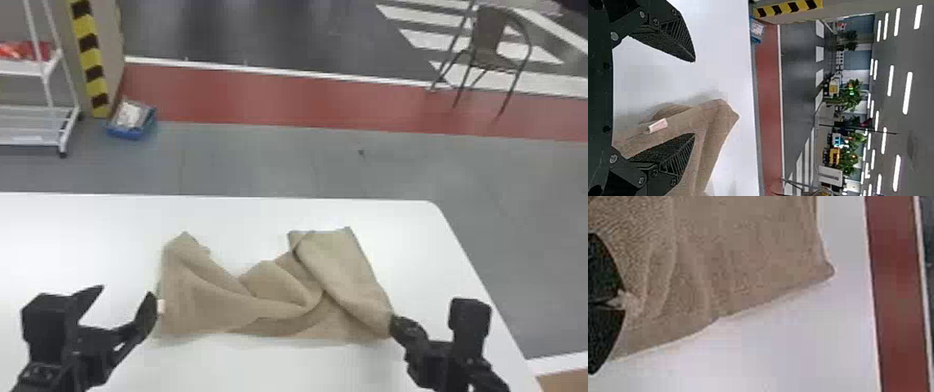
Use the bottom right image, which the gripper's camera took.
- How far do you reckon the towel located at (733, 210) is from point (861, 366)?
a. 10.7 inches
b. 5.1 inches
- a. 10.7 inches
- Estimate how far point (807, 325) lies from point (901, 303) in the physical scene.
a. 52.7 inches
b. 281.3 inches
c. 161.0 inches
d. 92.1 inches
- d. 92.1 inches
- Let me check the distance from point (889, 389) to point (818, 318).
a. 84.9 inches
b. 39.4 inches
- a. 84.9 inches
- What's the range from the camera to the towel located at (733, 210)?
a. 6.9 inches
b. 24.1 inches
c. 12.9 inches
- c. 12.9 inches
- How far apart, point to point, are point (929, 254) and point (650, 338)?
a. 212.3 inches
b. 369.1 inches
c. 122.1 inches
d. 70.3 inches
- c. 122.1 inches
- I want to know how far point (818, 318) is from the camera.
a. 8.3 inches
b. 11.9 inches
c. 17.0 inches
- c. 17.0 inches
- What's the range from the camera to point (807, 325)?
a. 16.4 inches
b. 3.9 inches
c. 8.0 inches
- a. 16.4 inches
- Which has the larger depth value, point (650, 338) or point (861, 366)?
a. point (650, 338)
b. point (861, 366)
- b. point (861, 366)
